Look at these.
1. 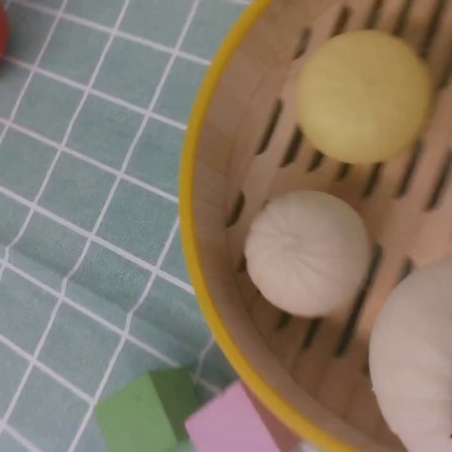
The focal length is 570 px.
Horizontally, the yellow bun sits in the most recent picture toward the right.
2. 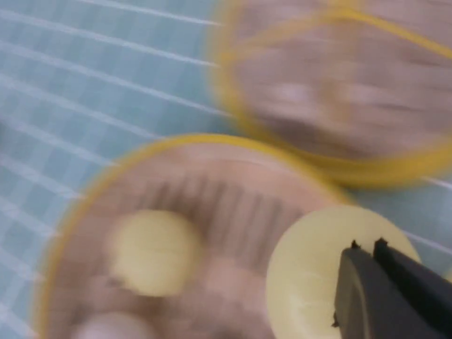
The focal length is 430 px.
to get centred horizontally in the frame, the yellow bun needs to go right.
